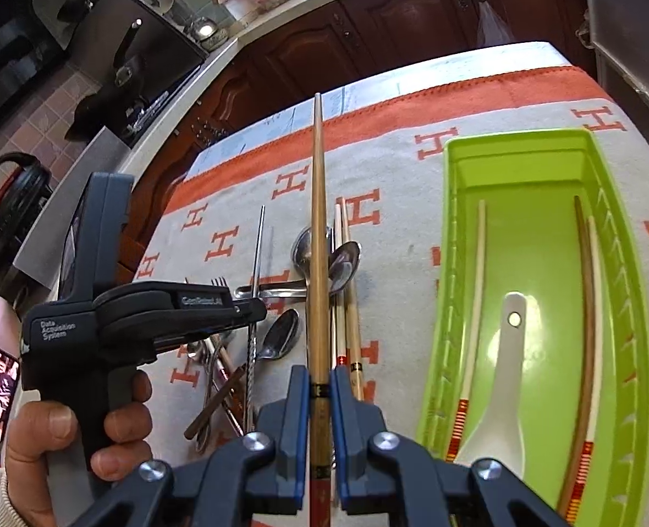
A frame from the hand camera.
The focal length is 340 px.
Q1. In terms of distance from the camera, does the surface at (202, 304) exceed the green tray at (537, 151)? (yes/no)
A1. no

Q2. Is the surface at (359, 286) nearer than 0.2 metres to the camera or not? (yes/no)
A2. no

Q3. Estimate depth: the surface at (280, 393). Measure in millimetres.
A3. approx. 238 millimetres

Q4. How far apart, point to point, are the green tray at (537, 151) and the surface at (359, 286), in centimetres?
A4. approx. 17.6 centimetres

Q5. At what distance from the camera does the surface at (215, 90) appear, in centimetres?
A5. approx. 80.5 centimetres

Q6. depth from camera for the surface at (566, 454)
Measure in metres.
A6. approx. 0.123 metres

